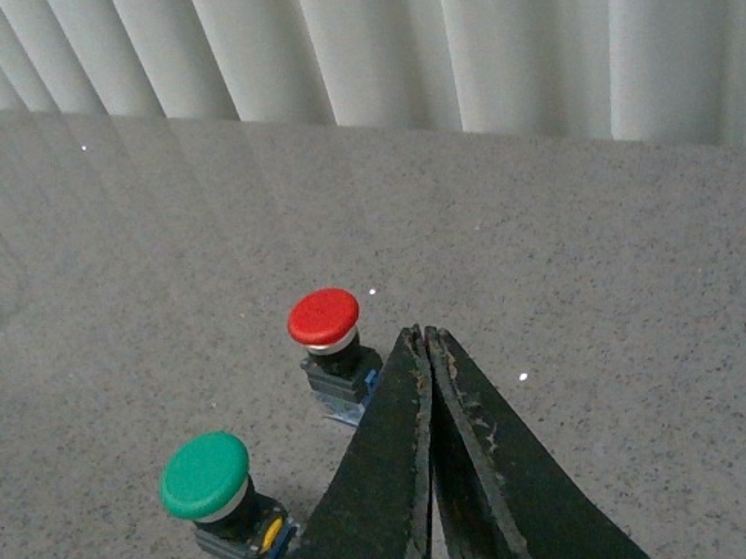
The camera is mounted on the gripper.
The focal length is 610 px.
[request] I'd like to know the width of the red-capped button seen at <323, 317>.
[reply] 3.5 cm wide.
[request] Quick one: the green-capped button seen at <204, 474> or the red-capped button seen at <323, 317>, which is farther out from the camera?
[reply] The red-capped button is more distant.
